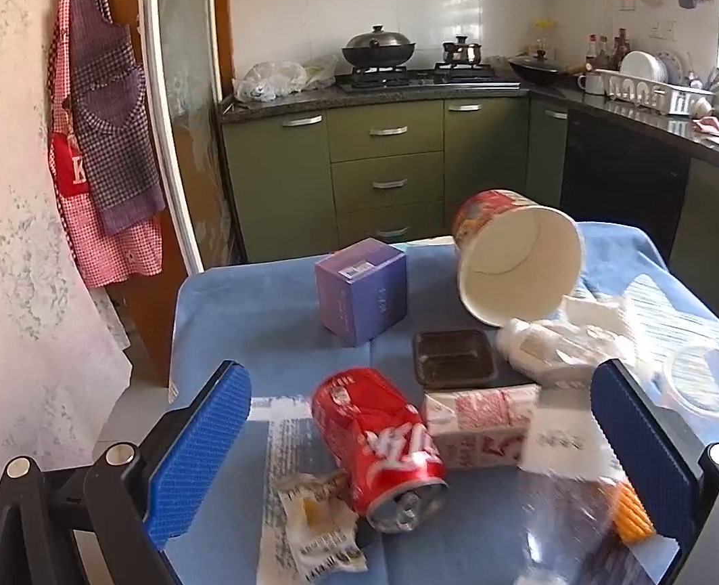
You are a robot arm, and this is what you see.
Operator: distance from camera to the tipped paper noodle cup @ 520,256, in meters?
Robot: 0.454 m
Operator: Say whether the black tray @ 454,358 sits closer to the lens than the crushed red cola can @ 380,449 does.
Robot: no
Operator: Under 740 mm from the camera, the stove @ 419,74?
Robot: no
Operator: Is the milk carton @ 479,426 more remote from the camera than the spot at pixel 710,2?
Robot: no
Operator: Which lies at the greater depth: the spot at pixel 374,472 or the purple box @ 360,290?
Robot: the purple box @ 360,290
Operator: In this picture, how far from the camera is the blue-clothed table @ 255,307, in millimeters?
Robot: 486 mm
